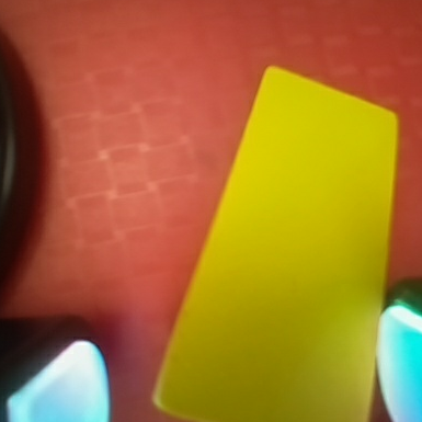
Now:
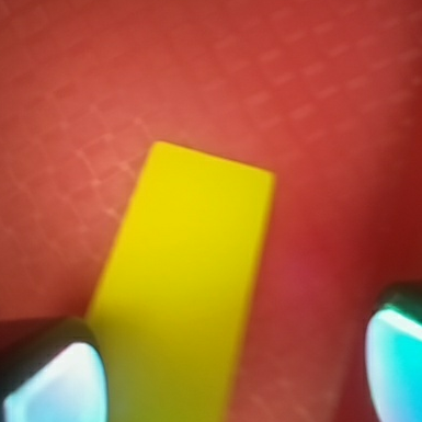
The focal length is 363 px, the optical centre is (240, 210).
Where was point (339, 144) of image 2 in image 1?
out of view
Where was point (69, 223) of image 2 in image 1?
[163, 90]
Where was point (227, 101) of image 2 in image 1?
[372, 23]
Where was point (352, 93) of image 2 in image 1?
out of view
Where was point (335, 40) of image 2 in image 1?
out of view
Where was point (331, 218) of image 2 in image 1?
out of view
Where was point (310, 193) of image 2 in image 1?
out of view
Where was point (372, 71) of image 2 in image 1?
out of view
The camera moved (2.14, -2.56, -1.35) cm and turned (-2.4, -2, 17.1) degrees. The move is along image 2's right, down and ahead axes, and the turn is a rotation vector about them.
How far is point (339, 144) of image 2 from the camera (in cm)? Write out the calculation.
Match in image 1: out of view, so can't triangulate
Estimated depth: about 9.1 cm
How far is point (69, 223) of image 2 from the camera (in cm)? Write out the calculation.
Match in image 1: (163, 90)
Lens distortion: small
Without the rotation = (163, 90) rotated by (2.4, 2, -17.1) degrees = (141, 101)
Disparity in y = 101 - 223 = -122 px
Pixels from centre = 101 - 210 = -109 px
Depth = (focal length * move down - pixels from centre * move ahead) / disparity = (363 * (-2.56) - (-109) * (-1.35)) / (-122) = (-929.28 - 147.15) / (-122) = -1076.43 / (-122) = 8.8 cm
